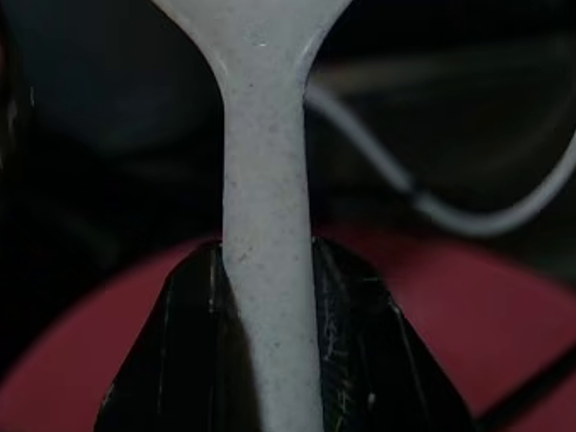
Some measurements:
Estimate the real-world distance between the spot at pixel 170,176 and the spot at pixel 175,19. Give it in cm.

22.5

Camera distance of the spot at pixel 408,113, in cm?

48.2

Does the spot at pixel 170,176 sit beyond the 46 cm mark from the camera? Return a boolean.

False

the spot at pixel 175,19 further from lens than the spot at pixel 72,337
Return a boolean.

False

